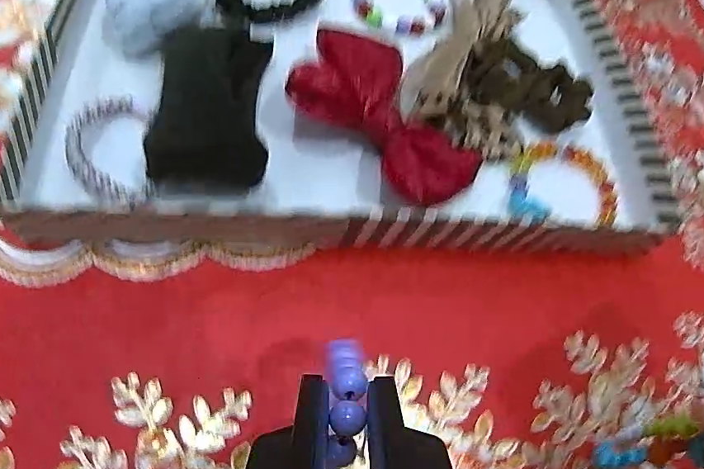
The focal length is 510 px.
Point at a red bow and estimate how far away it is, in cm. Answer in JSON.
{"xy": [352, 84], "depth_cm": 22.9}
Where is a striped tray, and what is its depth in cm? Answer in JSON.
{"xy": [324, 192], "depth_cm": 23.3}
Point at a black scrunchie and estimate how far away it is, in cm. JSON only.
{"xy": [233, 6], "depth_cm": 25.1}
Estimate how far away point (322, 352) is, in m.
0.210
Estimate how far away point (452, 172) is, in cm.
23.3
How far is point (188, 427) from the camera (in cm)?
18.9
